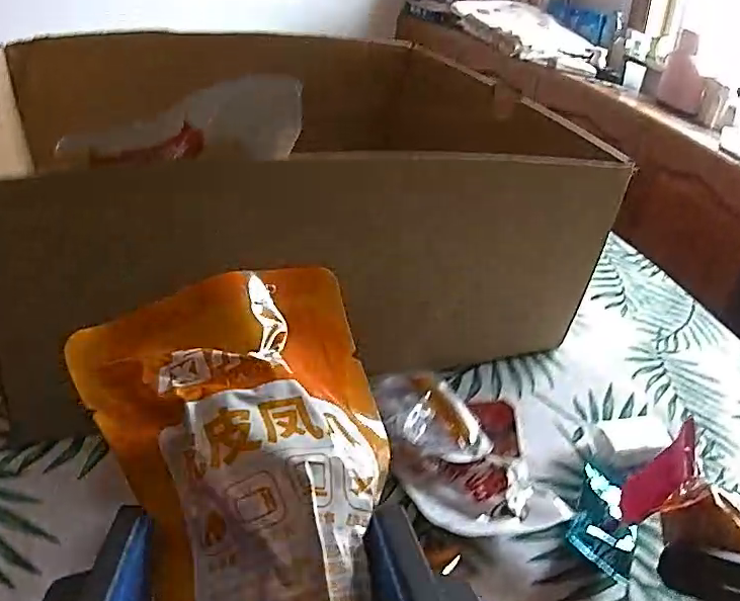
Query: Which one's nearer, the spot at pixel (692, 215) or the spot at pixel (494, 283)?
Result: the spot at pixel (494, 283)
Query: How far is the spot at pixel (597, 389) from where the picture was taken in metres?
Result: 0.348 m
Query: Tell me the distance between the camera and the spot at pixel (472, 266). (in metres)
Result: 0.286 m
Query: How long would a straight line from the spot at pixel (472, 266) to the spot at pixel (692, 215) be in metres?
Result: 1.282 m
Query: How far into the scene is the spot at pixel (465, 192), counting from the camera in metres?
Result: 0.256 m
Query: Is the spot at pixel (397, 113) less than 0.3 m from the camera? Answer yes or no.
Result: no
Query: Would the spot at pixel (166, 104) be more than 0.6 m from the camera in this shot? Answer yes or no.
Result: no
